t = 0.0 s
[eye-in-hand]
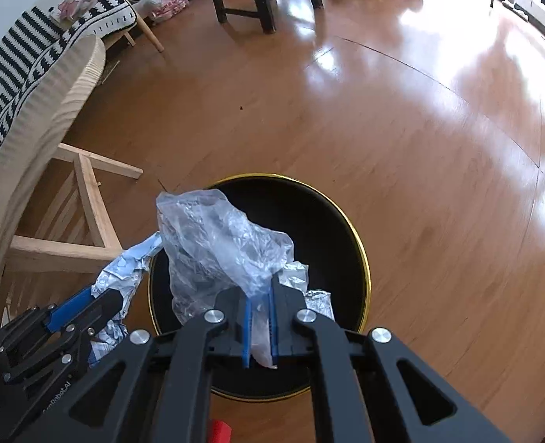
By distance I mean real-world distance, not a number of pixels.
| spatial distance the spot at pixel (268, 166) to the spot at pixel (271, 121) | 14 centimetres |
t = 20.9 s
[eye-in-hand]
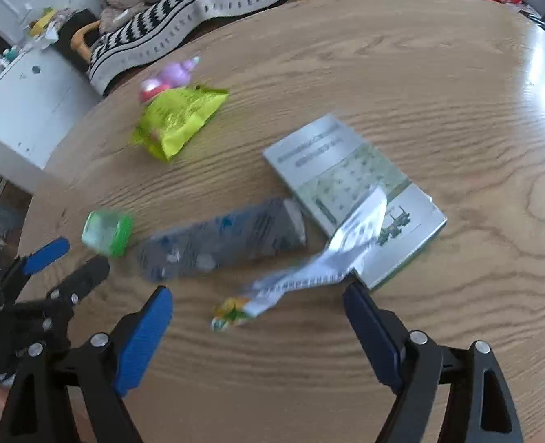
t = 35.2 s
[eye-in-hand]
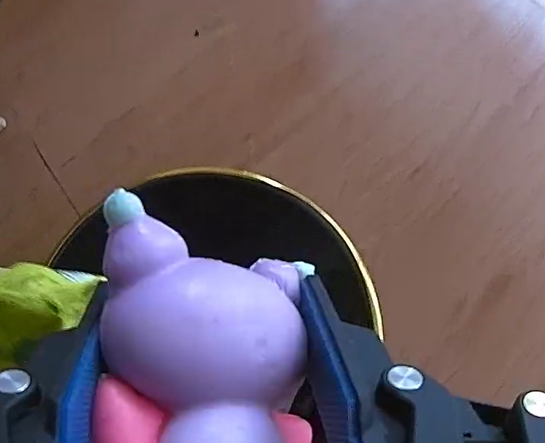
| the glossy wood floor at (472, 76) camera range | 64 centimetres |
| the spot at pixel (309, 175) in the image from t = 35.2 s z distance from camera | 61 centimetres |
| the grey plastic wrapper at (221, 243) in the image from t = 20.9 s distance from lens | 15 centimetres |
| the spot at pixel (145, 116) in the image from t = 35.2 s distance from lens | 68 centimetres |
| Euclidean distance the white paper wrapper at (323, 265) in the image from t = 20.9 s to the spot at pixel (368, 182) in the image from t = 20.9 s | 5 centimetres |
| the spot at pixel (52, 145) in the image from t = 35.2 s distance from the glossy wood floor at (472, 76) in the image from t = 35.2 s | 68 centimetres |
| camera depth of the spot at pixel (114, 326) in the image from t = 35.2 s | 9 centimetres |
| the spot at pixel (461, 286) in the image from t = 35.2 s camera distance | 54 centimetres |
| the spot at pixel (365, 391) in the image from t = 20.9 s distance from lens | 10 centimetres |
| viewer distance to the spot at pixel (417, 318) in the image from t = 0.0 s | 40 centimetres |
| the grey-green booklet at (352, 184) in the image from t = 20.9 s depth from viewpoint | 13 centimetres |
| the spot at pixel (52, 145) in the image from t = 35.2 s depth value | 68 centimetres |
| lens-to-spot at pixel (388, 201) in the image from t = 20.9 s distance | 12 centimetres |
